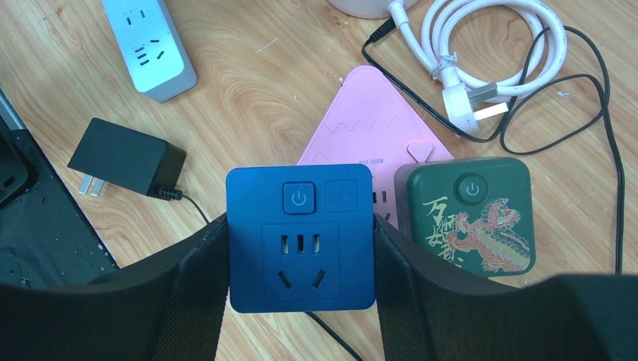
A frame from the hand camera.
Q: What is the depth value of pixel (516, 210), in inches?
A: About 5.8 in
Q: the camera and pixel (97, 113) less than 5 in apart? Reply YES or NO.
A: NO
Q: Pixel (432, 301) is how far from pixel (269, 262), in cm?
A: About 7.2 cm
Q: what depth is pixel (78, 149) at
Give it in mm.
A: About 246 mm
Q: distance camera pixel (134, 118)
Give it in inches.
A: About 11.0 in
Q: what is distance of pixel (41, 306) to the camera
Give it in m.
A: About 0.046 m
